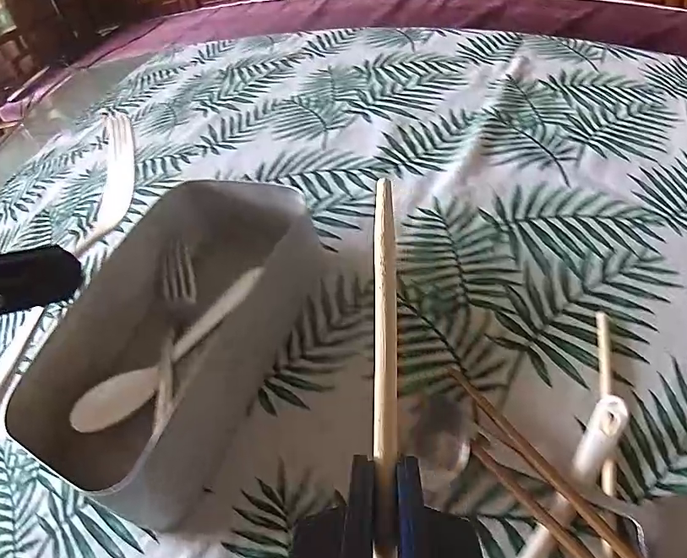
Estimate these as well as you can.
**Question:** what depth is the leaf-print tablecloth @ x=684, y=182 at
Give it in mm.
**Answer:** The leaf-print tablecloth @ x=684, y=182 sits about 329 millimetres away.

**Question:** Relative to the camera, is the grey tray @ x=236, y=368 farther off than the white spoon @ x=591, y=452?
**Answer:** Yes.

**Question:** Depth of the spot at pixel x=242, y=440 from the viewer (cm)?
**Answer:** About 26.7 centimetres.

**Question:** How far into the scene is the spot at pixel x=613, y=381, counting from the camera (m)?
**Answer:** It's about 0.239 metres away.

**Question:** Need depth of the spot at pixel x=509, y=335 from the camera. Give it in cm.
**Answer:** That's 27.4 centimetres.

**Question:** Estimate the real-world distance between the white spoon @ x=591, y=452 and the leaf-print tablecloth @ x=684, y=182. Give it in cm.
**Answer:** I get 24.3 centimetres.

